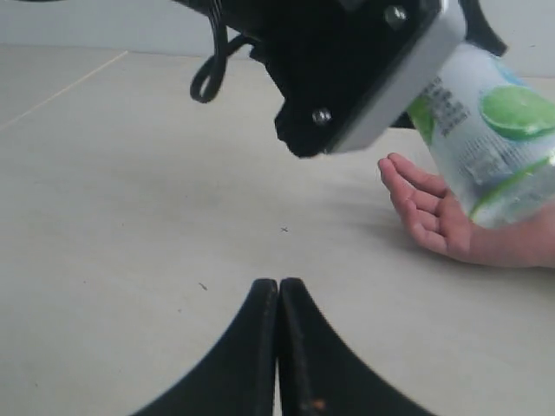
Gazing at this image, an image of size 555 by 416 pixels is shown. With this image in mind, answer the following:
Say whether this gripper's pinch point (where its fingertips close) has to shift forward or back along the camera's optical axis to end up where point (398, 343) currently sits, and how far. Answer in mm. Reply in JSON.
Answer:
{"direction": "forward", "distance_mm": 230}

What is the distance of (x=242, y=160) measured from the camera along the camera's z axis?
591 mm

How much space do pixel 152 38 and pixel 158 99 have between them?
241 millimetres

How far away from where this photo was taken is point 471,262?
0.371 m

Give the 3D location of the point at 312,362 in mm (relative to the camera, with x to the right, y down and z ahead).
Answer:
(7, 31, 76)

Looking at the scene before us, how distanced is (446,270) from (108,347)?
321 mm

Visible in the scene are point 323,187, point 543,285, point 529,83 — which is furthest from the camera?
point 529,83

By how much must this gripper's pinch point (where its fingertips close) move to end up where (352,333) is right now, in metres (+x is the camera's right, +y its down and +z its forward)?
(0.064, 0.087, 0.245)

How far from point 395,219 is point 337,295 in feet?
0.364

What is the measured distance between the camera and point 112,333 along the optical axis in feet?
1.364

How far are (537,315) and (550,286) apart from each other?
0.032m

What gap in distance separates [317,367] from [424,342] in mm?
307

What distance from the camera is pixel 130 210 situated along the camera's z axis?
0.557 m

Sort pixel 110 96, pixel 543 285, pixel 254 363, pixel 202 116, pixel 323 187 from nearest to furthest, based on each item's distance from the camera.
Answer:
1. pixel 254 363
2. pixel 543 285
3. pixel 323 187
4. pixel 202 116
5. pixel 110 96

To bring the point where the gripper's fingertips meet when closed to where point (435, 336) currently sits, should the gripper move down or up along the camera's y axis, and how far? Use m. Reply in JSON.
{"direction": "down", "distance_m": 0.084}

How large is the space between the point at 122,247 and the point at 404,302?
1.058 ft

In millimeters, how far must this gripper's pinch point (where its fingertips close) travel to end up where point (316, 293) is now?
291

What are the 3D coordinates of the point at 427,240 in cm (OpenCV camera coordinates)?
(13.5, 4.4, 38.2)

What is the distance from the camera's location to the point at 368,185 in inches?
19.69

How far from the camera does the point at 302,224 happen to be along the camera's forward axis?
0.472 m

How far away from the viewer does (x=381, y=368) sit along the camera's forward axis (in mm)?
338

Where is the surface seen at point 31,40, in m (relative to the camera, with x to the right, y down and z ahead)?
(-0.691, -0.428, 1.222)

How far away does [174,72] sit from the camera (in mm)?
876

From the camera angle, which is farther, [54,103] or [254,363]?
[54,103]

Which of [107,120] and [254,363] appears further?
[107,120]

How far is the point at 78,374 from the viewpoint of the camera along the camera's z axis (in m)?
0.389

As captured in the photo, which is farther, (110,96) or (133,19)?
(133,19)
